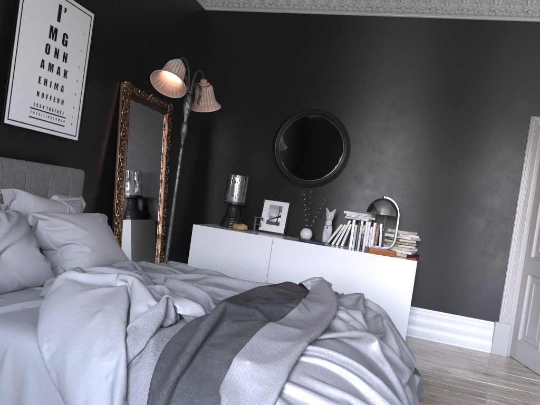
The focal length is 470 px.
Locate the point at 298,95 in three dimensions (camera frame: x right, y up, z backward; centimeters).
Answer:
(34, 138, -556)

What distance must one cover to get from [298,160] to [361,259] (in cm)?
148

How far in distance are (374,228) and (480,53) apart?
221 cm

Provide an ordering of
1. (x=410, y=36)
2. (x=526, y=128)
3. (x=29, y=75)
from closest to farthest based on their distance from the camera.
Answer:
(x=29, y=75)
(x=526, y=128)
(x=410, y=36)

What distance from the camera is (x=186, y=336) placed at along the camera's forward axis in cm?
188

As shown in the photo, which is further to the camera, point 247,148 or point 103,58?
point 247,148

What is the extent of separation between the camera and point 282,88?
18.4 ft

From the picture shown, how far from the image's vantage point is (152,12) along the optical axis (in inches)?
187

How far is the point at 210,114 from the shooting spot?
5855 millimetres

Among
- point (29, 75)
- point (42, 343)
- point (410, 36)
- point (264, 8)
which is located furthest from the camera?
point (264, 8)

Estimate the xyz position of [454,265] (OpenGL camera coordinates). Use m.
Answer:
(2.01, -0.58, -5.09)

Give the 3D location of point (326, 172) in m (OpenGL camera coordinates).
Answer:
(0.66, 0.46, -5.43)

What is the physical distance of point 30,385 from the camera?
189 centimetres

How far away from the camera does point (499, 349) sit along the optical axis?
16.1 feet

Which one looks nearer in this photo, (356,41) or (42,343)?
(42,343)

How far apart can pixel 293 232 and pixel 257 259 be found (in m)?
0.75

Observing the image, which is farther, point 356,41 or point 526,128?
point 356,41

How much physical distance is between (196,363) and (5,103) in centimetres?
242

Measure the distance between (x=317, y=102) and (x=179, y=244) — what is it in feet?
8.04

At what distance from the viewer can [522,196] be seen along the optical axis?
193 inches

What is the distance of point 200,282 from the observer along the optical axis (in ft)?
9.36

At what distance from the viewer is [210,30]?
5.87m

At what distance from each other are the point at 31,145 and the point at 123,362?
2.37m
